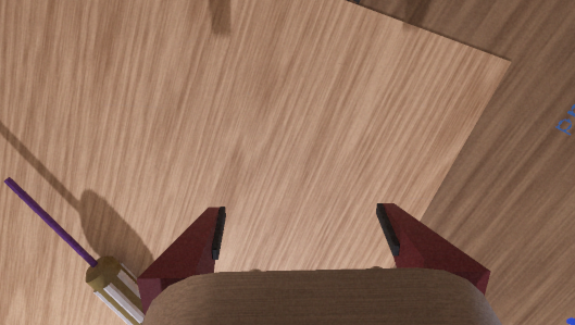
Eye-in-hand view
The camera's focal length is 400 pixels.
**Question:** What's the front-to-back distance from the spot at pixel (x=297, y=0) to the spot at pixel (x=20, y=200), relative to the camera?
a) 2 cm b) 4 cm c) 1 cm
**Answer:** b

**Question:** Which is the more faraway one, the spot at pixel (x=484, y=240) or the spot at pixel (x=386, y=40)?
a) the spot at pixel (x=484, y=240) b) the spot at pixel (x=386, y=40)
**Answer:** a

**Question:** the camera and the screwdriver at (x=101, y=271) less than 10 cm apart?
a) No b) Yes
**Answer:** a

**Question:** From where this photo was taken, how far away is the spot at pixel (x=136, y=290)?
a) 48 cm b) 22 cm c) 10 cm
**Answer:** b

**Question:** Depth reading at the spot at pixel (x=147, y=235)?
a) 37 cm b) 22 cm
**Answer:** b

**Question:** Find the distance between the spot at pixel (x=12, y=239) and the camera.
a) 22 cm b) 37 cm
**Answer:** a

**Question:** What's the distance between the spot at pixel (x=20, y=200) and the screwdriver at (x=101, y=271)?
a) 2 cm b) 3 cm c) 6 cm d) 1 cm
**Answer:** c

